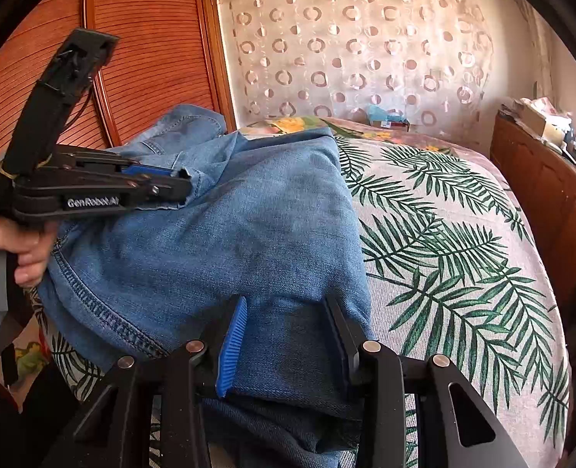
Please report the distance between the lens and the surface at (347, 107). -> 176 cm or so.
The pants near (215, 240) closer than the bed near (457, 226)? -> yes
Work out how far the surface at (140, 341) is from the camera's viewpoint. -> It's roughly 11 cm from the lens.
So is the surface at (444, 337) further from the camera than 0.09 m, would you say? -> yes
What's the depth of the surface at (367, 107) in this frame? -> 170 cm, roughly.
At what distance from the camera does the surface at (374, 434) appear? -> The surface at (374, 434) sits about 4 cm away.
